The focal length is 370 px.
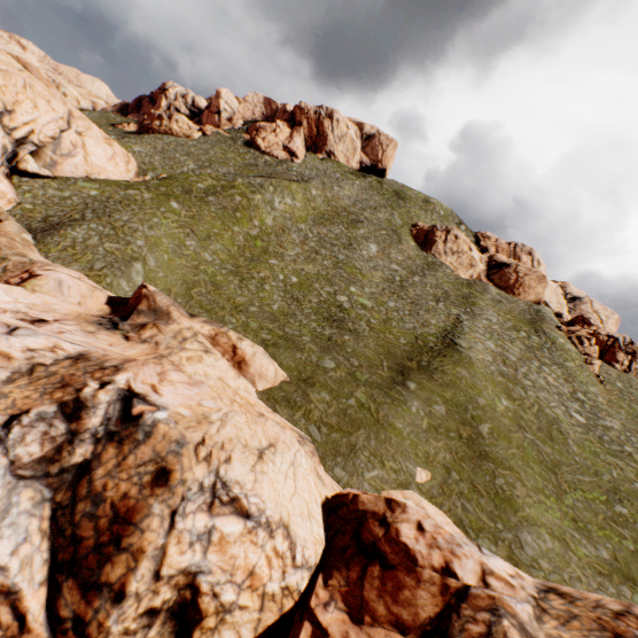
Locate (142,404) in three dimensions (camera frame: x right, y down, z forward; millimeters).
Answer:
(-5289, 2559, 11059)

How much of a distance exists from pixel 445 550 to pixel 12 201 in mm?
37627

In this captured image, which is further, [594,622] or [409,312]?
[409,312]

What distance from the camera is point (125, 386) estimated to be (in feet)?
37.6

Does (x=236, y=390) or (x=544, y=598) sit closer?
(x=544, y=598)

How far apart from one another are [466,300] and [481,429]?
1061 inches

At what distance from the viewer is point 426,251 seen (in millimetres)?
62830

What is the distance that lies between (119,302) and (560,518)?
30.1 meters

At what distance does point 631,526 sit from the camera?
22.1 meters

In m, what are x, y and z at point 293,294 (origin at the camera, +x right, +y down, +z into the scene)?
(-2.64, -2.56, 37.66)

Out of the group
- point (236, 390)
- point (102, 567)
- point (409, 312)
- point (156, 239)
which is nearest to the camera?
point (102, 567)

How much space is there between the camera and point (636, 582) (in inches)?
720

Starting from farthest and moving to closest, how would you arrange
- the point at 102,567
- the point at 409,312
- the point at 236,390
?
the point at 409,312
the point at 236,390
the point at 102,567

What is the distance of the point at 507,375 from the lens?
3449 centimetres

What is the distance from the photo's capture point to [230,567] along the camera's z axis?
10059mm

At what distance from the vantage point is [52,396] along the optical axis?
35.0 feet

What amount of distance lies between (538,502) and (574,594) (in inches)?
444

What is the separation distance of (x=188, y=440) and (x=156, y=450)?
34.9 inches

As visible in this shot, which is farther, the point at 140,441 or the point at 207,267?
the point at 207,267

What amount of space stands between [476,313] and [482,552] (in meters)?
37.6

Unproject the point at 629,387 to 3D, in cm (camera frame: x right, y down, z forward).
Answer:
(3792, 830, 4475)

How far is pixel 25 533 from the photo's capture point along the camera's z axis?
9.11 metres

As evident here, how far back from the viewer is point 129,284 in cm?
2704
